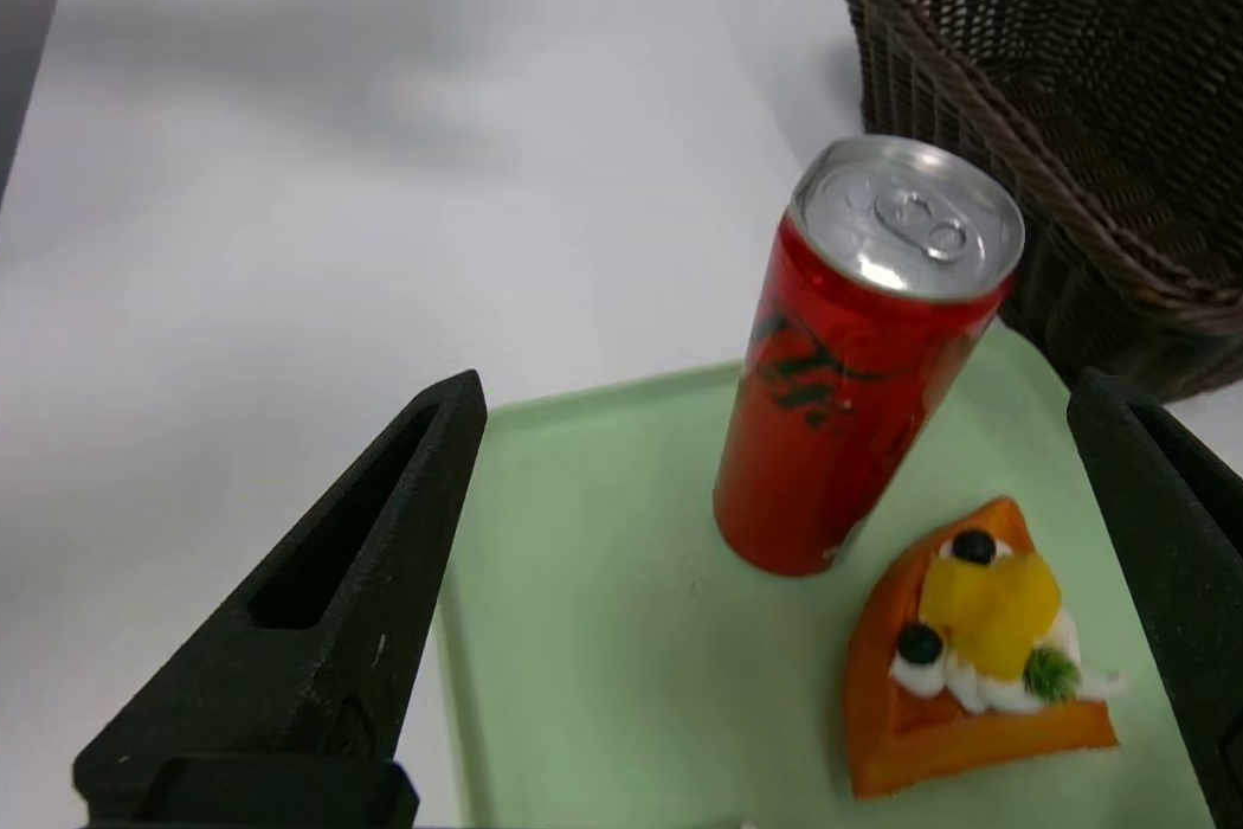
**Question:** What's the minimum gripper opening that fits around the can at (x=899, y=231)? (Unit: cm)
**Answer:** Approximately 5.3 cm

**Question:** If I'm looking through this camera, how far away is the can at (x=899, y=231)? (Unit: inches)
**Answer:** Approximately 6.8 in

